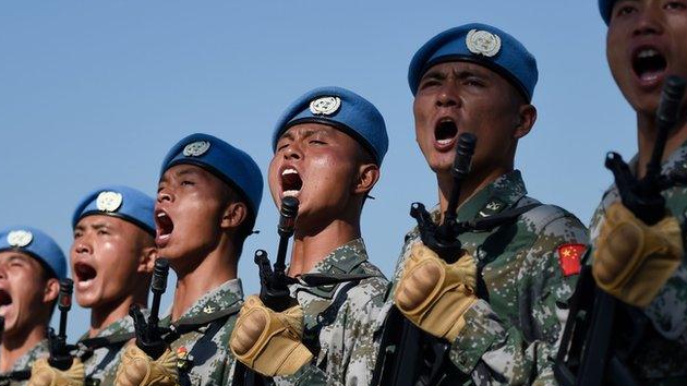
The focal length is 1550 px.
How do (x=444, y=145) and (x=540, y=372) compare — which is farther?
(x=444, y=145)

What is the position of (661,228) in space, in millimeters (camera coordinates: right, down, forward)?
(1101, 123, 5398)

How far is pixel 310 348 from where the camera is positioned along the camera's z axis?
825cm

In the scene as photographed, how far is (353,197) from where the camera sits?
9.16 m

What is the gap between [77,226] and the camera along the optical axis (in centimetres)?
1158

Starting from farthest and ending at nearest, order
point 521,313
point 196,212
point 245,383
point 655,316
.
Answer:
point 196,212
point 245,383
point 521,313
point 655,316

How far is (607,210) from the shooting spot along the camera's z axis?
5.54 metres

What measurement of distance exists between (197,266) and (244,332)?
2.05 metres

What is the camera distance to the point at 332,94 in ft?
30.5

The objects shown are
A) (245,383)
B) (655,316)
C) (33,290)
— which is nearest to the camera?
(655,316)

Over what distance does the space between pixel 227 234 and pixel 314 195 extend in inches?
56.8

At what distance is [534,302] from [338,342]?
1.69 m

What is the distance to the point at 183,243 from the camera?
9983 mm

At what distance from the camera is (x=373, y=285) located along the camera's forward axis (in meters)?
8.33

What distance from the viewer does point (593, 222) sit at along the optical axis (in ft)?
20.4

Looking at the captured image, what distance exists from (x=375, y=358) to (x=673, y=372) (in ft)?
6.88

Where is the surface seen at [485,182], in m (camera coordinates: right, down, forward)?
(0.68, -0.05, 7.49)

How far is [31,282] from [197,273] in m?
3.15

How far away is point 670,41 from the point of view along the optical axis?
614 cm

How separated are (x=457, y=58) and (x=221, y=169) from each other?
2877 mm

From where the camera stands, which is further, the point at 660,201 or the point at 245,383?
the point at 245,383

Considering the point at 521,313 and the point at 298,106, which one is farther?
the point at 298,106

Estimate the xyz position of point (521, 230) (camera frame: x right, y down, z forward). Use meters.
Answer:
(0.80, 0.17, 6.97)
